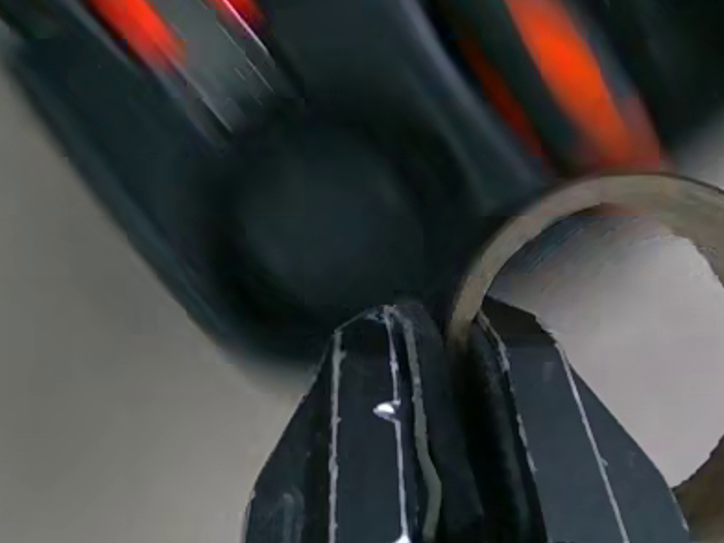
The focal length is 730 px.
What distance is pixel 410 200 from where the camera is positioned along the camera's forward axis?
0.163 meters

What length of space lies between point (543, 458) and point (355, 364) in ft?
0.068

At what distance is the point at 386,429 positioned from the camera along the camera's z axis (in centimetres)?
6.6

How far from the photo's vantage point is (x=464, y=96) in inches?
6.46

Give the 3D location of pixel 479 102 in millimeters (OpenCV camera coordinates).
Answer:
(26, -38, 164)

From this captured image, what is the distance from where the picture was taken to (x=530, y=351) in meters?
0.075

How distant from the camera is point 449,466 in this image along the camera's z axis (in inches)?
2.65

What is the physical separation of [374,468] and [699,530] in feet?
0.166

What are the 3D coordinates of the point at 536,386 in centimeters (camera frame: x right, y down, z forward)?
(1.7, 1.1, 7.1)

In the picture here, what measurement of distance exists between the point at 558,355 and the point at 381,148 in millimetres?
96

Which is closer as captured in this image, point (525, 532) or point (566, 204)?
point (525, 532)

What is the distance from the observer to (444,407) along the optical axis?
0.072m

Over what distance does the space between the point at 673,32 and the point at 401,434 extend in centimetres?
15.1

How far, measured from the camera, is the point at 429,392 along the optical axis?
0.073m

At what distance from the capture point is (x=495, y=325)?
0.080 m

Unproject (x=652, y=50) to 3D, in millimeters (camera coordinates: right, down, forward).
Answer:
(70, -53, 175)

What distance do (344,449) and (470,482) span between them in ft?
0.039

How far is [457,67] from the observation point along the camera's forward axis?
16.5 centimetres
